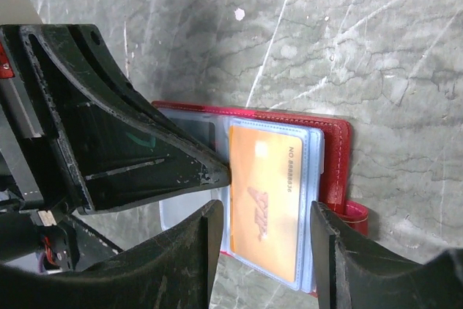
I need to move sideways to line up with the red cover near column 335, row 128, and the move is 3 centimeters to the right.
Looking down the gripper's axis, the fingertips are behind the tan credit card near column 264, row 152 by 4 centimeters.
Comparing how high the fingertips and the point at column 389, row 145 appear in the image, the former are lower.
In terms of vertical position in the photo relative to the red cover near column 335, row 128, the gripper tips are further down.
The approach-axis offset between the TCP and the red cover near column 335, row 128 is 4 centimeters.
